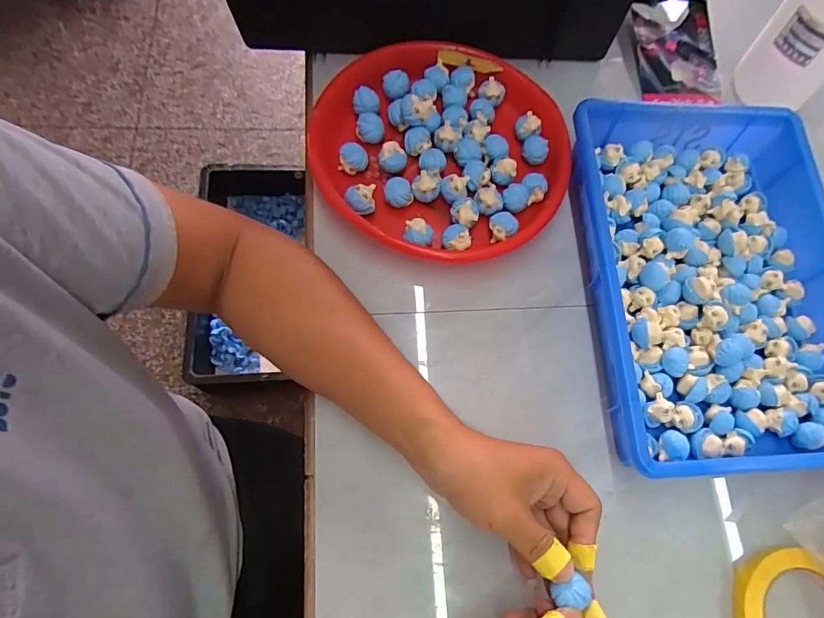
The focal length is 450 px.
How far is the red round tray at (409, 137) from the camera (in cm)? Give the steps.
Opposite edges: (306, 151), (570, 151)
True size ≈ 27.1 cm
Size in the image = 570 − 306 = 264 px
Distance from the camera = focal length × true size ÷ size in the image = 450 × 27.1 ÷ 264 = 46.2 cm
